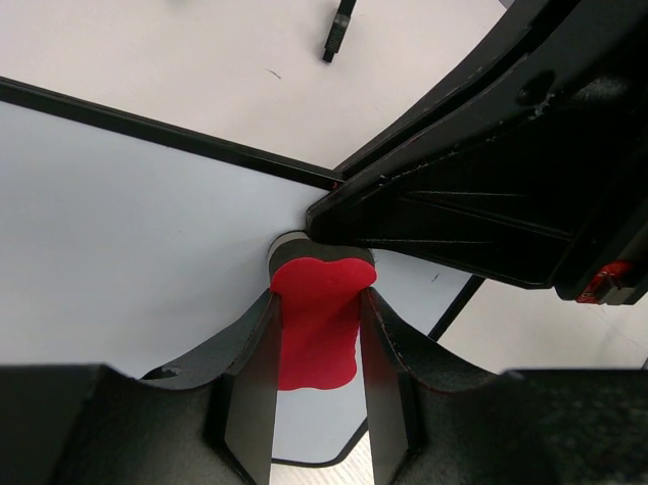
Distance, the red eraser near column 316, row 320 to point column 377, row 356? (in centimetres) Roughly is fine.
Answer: Estimated: 5 centimetres.
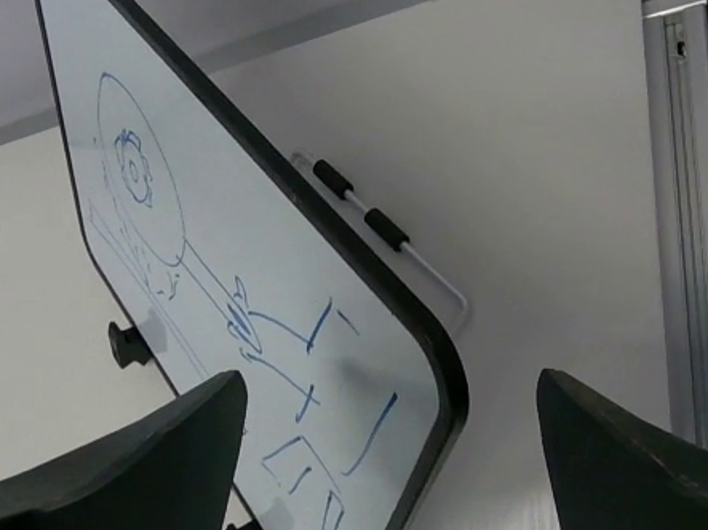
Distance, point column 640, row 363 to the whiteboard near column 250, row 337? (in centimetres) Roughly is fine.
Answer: Estimated: 16 centimetres.
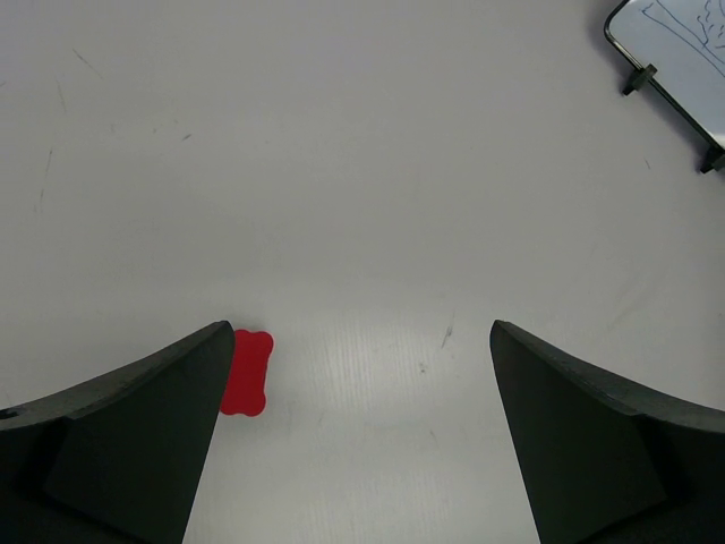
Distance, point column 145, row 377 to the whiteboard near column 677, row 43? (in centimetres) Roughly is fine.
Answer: Estimated: 68 centimetres.
